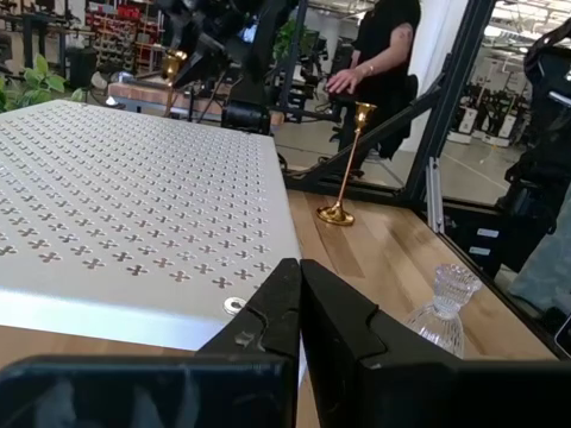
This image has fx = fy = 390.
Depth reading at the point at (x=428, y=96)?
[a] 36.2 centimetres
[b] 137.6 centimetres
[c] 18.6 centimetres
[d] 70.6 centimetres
d

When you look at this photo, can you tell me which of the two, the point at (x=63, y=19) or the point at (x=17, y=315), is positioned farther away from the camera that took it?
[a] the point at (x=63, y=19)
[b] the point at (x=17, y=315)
a

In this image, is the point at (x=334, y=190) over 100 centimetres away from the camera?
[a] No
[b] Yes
a

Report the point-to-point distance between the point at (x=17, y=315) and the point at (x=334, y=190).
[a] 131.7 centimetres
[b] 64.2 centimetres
b

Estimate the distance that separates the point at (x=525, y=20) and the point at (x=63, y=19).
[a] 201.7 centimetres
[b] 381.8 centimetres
b

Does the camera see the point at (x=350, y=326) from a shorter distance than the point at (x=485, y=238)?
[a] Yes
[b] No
a

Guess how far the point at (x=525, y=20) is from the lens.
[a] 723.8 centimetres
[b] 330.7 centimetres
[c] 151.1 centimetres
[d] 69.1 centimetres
b

